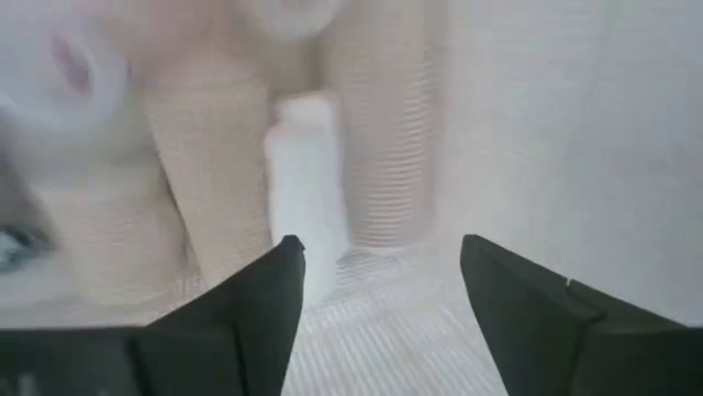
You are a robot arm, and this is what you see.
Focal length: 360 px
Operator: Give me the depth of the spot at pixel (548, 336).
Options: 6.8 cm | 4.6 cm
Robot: 6.8 cm
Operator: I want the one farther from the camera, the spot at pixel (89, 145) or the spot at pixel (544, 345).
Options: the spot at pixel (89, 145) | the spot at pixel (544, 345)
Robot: the spot at pixel (89, 145)
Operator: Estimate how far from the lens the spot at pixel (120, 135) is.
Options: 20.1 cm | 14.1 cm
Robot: 14.1 cm
